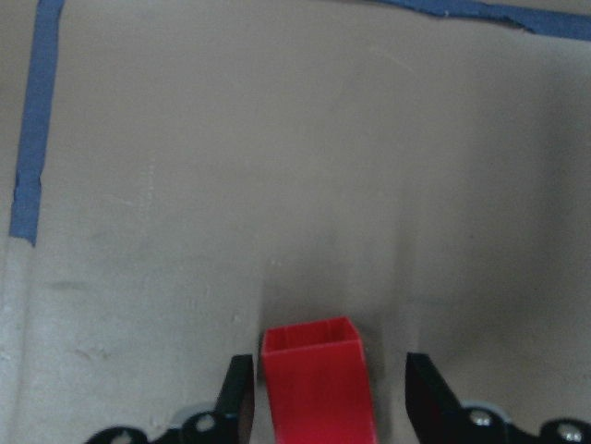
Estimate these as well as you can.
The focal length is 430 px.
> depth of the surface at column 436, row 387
approx. 0.128 meters
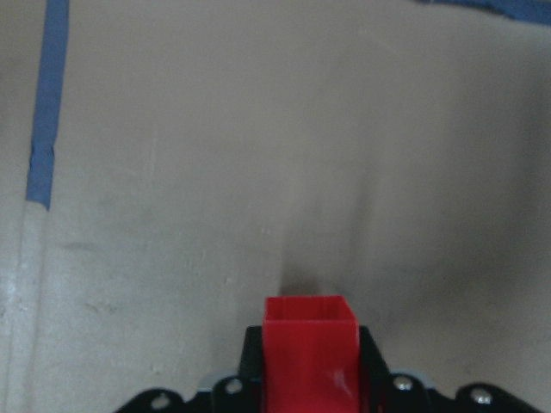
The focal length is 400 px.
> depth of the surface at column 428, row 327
approx. 0.171 meters
